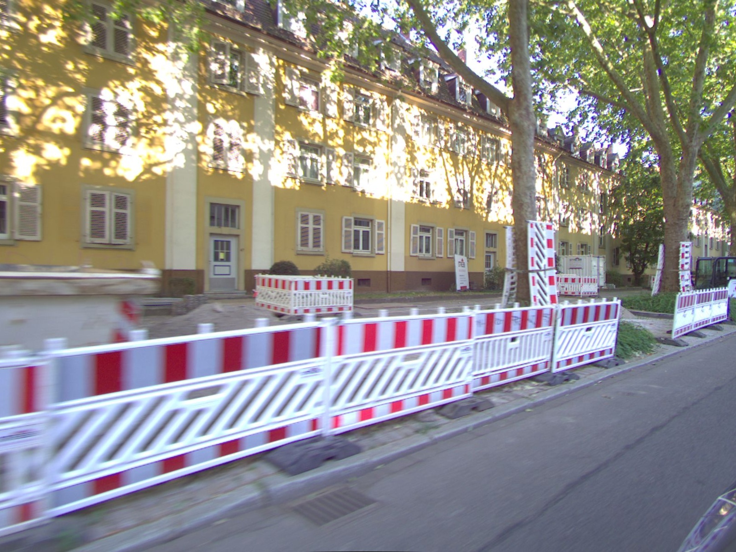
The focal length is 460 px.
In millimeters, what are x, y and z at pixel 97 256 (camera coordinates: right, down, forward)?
(-8571, -587, 14431)

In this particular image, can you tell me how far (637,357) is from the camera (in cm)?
837

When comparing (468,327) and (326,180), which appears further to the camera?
(326,180)

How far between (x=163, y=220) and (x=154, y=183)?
4.05 ft

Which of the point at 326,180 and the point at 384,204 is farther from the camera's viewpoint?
the point at 384,204

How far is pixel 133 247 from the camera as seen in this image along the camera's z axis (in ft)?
49.5

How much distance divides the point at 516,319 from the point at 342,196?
1569 centimetres

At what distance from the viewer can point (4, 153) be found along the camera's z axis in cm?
1287

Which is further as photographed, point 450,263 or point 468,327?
point 450,263

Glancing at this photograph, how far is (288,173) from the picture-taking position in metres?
18.9

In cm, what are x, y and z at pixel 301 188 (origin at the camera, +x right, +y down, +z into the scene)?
(-280, -358, 1938)

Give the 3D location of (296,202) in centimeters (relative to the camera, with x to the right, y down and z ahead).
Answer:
(-302, -297, 1918)

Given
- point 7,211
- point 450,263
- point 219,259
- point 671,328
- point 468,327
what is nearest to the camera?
point 468,327

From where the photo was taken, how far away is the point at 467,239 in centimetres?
2697

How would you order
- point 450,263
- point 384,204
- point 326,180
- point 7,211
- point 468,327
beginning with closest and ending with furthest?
point 468,327 < point 7,211 < point 326,180 < point 384,204 < point 450,263

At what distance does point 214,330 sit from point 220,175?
42.9 feet

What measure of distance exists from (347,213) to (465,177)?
360 inches

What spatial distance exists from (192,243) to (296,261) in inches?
174

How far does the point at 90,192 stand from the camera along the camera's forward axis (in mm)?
14323

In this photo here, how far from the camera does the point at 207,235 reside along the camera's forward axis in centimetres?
1662

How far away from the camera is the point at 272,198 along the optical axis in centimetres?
1837

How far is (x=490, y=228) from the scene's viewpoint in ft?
93.0

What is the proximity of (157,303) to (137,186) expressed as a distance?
15.6 feet
